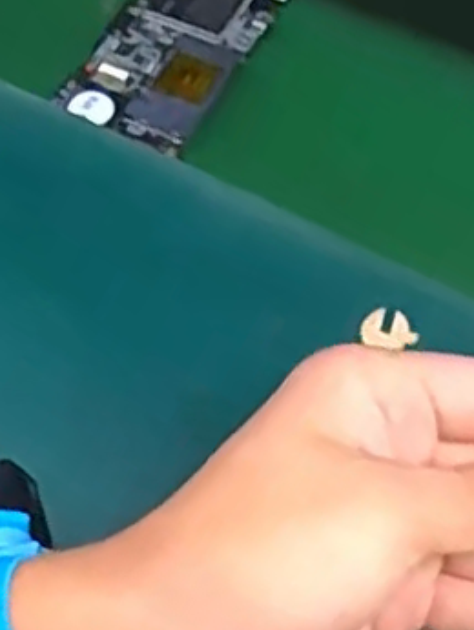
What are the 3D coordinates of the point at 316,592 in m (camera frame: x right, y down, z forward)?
(0.019, 0.064, 0.233)

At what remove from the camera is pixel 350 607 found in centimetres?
23.4

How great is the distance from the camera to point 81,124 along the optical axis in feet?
1.507

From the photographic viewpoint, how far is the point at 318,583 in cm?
23.4

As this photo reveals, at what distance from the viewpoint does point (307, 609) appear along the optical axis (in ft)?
0.765

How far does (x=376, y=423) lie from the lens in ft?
0.856

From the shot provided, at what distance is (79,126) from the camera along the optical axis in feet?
1.507

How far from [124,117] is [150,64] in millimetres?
36

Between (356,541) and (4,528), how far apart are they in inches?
4.02

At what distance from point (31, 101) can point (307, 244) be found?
5.87 inches

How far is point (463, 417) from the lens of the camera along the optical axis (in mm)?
276

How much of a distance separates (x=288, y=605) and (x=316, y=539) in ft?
0.055

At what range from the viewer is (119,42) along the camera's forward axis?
0.485 meters

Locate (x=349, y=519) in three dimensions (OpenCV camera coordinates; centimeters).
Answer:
(2.6, 4.7, 23.5)

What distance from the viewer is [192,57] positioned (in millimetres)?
477

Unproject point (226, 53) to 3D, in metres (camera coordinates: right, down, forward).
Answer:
(-0.005, -0.117, 0.481)
